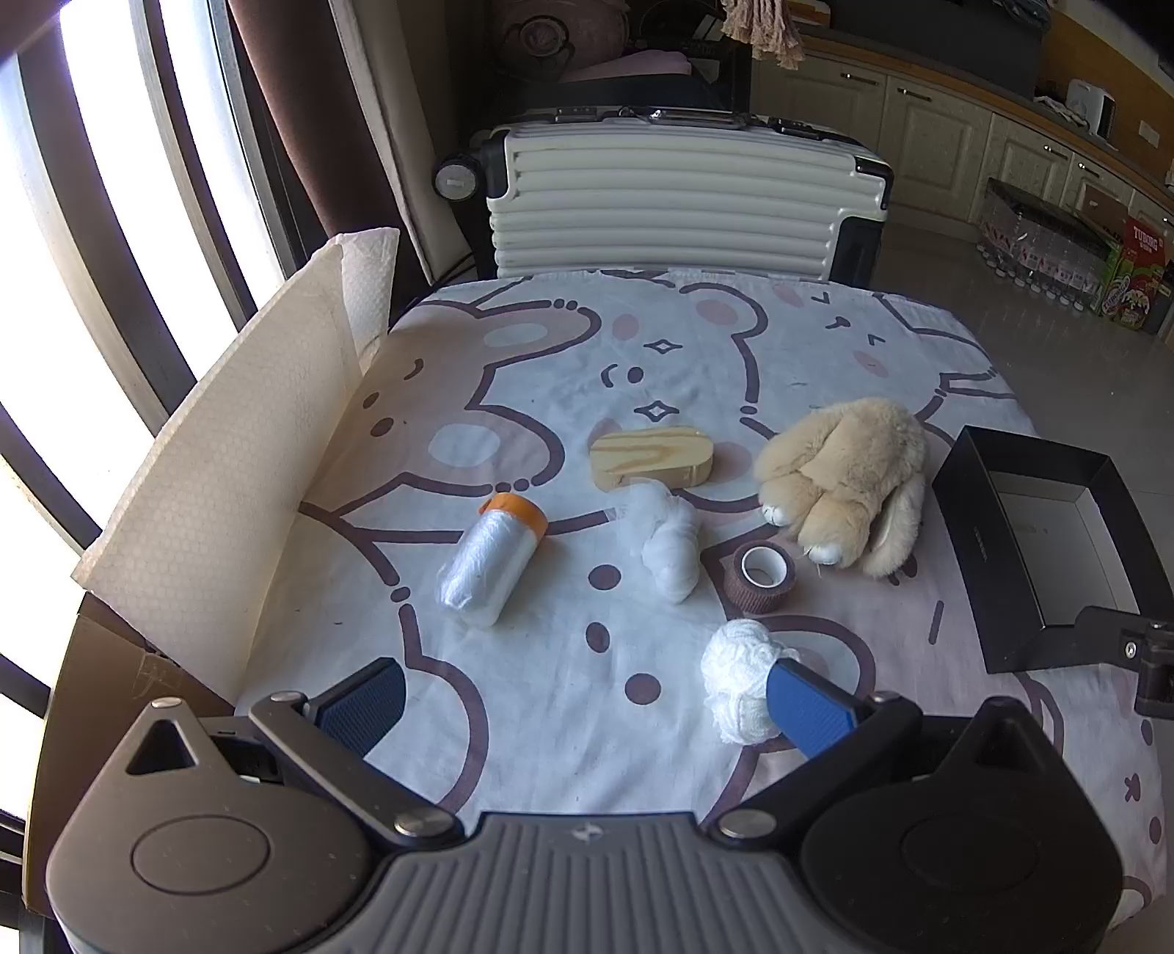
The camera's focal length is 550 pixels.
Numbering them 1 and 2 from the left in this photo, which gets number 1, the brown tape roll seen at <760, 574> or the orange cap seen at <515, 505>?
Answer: The orange cap
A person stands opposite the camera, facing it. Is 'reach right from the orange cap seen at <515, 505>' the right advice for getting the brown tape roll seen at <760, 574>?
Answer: No
